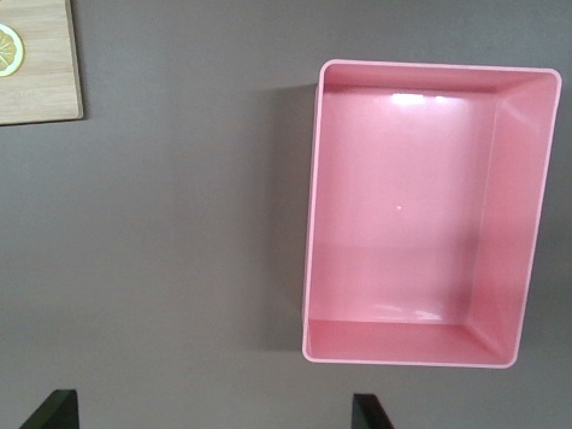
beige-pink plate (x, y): Not in the image.
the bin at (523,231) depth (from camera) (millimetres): 532
